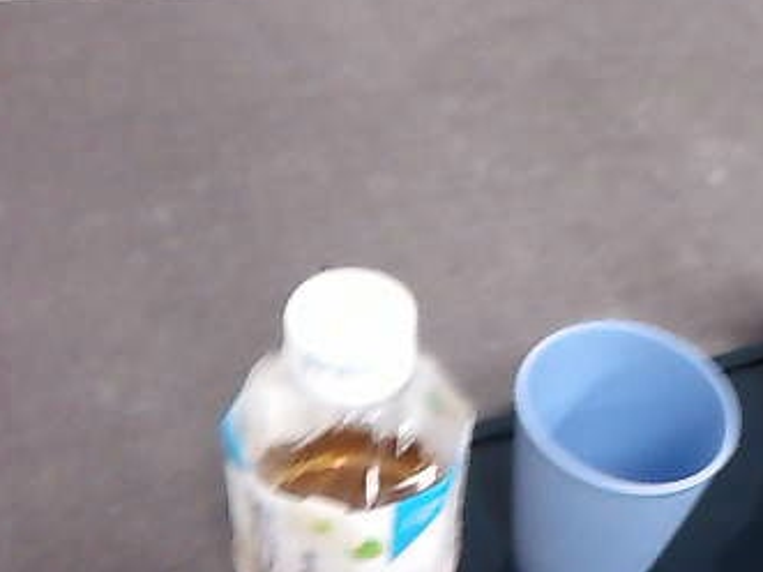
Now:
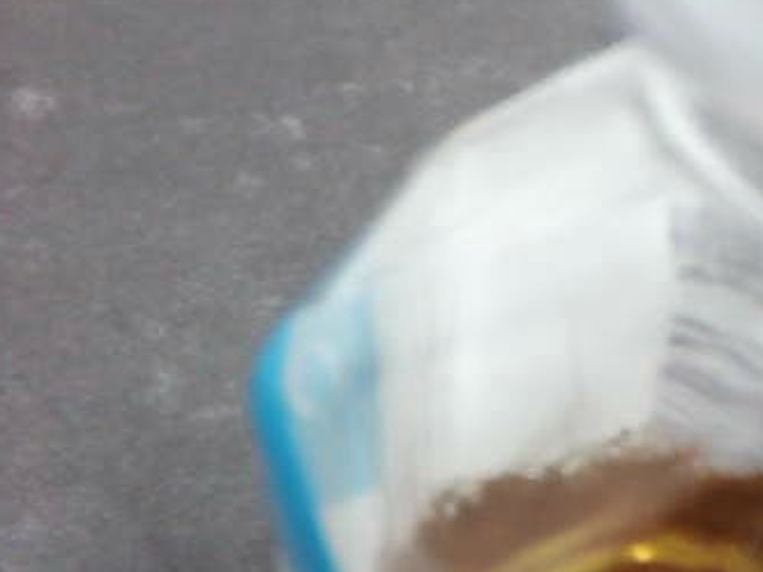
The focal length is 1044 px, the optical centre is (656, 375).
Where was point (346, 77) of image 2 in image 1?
[195, 173]
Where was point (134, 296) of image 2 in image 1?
[81, 340]
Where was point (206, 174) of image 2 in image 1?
[111, 254]
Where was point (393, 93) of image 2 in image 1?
[228, 183]
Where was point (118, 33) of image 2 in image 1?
[32, 148]
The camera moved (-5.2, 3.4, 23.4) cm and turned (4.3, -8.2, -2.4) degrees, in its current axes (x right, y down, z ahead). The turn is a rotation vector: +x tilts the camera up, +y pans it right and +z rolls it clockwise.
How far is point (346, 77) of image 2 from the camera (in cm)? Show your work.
In image 1: (195, 173)
Lens distortion: small
Without the rotation = (195, 173) rotated by (-4.3, 8.2, 2.4) degrees = (375, 246)
Shift in y = 246 − 77 = 169 px
Pixels from centre = 246 − 375 = -129 px
Depth = (focal length × move down − pixels from centre × move ahead) / shift = (1044 × 3.4 − (-129) × 23.4) / 169 = (3549.6 − (-3018.6)) / 169 = 6568.2 / 169 = 38.9 cm
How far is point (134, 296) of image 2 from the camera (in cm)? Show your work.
In image 1: (81, 340)
Lens distortion: small
Without the rotation = (81, 340) rotated by (-4.3, 8.2, 2.4) degrees = (263, 399)
Shift in x = 263 − 134 = 129 px
Pixels from centre = 263 − 656 = -393 px
Depth = (focal length × move right − pixels from centre × move ahead) / shift = (1044 × (-5.2) − (-393) × 23.4) / 129 = (-5428.8 − (-9196.2)) / 129 = 3767.4 / 129 = 29.2 cm
